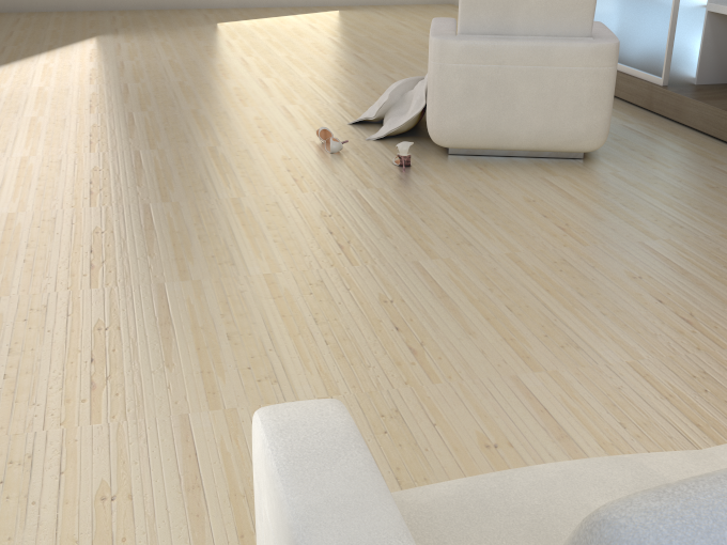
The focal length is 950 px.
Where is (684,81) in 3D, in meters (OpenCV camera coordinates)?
(1.91, -1.13, 5.70)

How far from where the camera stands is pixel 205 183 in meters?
4.30

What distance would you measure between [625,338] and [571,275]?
51cm

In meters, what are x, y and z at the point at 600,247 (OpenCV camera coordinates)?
(0.89, -0.09, 3.57)

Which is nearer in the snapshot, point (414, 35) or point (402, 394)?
point (402, 394)

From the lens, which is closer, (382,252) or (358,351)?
(358,351)

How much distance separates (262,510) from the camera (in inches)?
52.1

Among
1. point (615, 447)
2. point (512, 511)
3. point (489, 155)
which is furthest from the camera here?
point (489, 155)

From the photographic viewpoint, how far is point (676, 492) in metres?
0.67

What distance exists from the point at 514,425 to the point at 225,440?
0.72 meters

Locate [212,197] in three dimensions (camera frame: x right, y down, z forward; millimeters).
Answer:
(-651, -323, 4104)

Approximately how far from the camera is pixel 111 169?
14.7ft

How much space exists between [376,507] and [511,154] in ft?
12.6

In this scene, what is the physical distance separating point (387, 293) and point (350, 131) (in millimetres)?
2248

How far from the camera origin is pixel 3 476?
2.14 metres

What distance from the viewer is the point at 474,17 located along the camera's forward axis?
454 cm

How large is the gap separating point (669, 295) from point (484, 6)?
1943mm

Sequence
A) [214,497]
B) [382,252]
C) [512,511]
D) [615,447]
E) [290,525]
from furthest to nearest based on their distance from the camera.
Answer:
[382,252]
[615,447]
[214,497]
[512,511]
[290,525]

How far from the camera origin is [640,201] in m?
4.11

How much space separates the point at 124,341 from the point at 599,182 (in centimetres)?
247

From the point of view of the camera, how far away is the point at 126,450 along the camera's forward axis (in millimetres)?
2241

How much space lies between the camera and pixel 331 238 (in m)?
3.63

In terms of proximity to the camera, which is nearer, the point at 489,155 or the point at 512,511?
the point at 512,511
